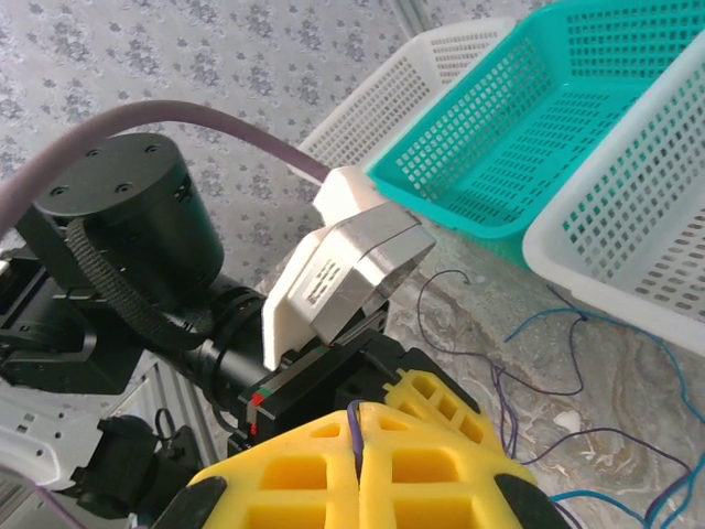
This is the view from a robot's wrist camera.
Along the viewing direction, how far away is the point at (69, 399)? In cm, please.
43.0 centimetres

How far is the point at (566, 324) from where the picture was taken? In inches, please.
15.2 inches

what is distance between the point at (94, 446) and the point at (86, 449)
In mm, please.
7 millimetres

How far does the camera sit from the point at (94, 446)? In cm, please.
41.5 centimetres

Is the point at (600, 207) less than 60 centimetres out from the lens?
yes

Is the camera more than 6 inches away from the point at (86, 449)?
yes

